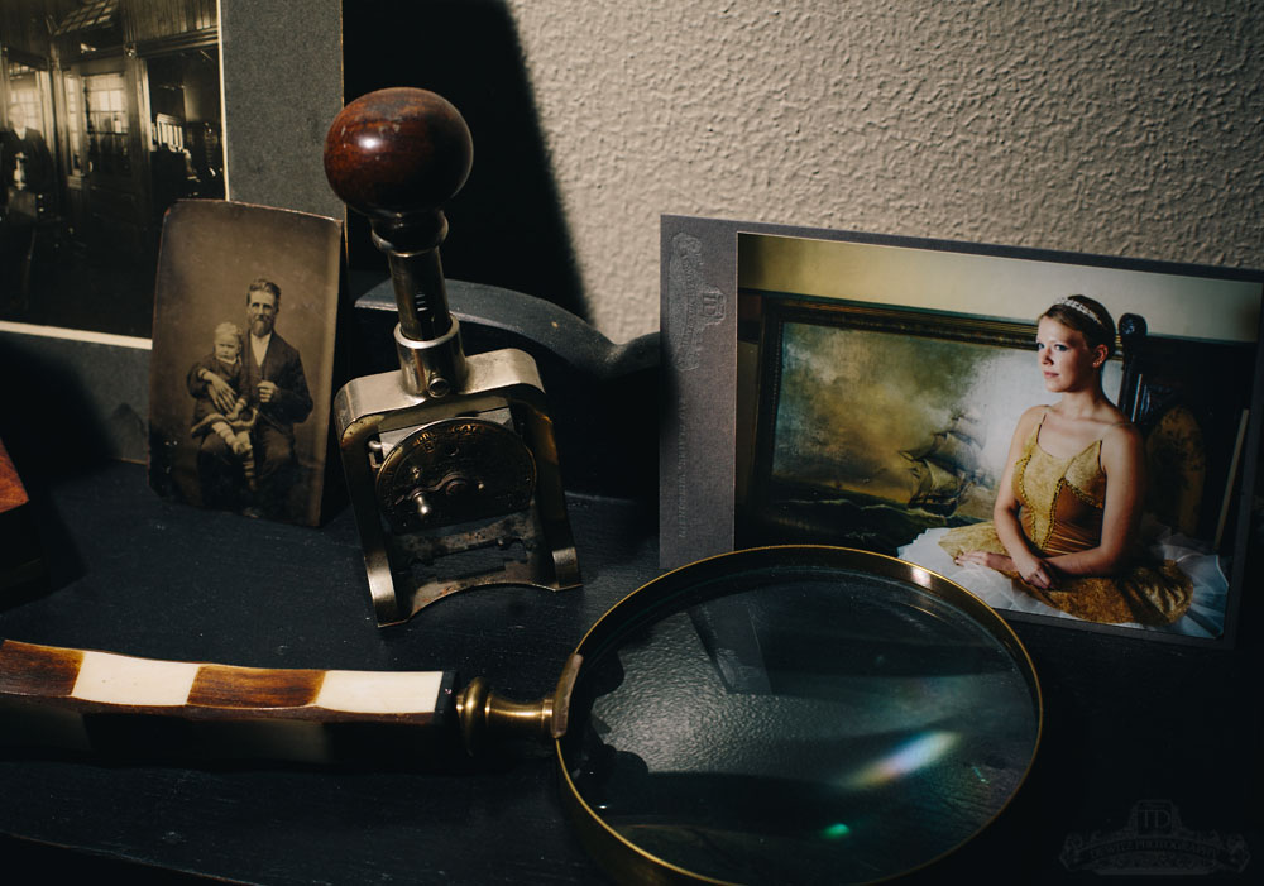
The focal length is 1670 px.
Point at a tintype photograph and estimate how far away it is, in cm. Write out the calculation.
Pixel: (243, 359)
Endpoints: (240, 511), (245, 205)
Size in the image = sqrt((245 - 240)**2 + (511 - 205)**2) = 306 px
Physical size ~ 8.7 cm
Distance = focal length * physical size / size in the image = 1670 * 8.7 / 306 = 47.5 cm
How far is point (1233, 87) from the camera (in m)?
0.43
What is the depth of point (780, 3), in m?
0.45
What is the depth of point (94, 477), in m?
0.51
